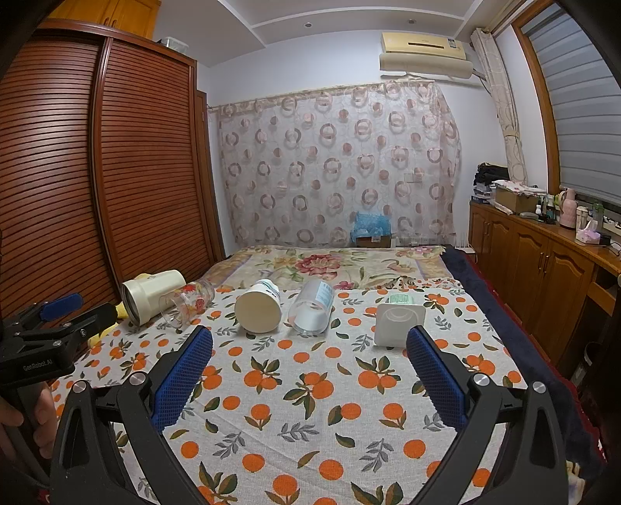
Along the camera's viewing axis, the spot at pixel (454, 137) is 1.7 m out.
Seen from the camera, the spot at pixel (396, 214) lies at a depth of 2.1 m.
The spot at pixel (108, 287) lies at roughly 0.7 m from the camera.
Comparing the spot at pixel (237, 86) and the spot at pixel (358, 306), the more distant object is the spot at pixel (237, 86).
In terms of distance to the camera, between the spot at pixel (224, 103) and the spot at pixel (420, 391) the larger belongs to the spot at pixel (224, 103).
